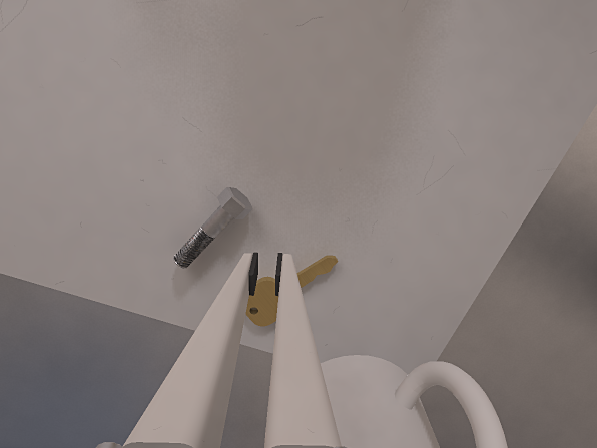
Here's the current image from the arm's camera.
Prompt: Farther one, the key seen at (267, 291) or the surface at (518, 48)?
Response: the key seen at (267, 291)

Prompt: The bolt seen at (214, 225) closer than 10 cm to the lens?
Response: no

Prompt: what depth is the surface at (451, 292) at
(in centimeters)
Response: 20.7 cm

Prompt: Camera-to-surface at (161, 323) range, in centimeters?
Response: 20.7 cm

